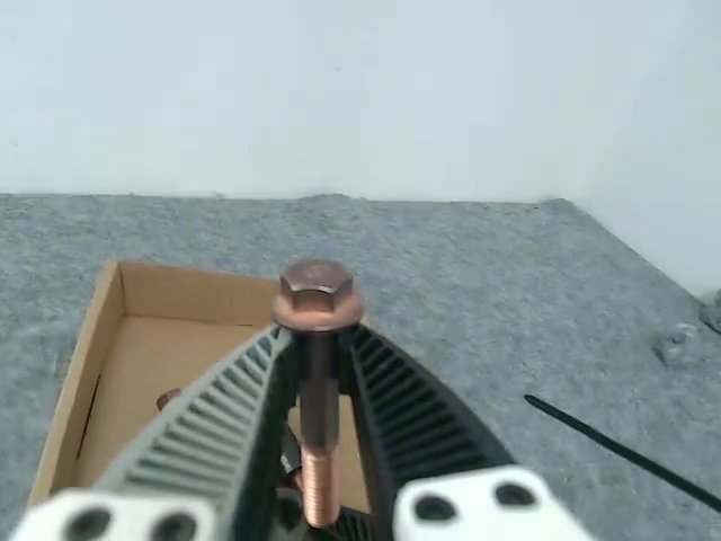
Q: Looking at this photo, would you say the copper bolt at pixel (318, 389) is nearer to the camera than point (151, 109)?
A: yes
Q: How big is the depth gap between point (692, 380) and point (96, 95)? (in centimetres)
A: 9.3 centimeters
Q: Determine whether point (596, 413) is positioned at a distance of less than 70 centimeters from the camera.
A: yes
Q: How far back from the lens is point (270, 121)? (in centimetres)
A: 43.9 centimeters
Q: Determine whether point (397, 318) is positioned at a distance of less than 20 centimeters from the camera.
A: no
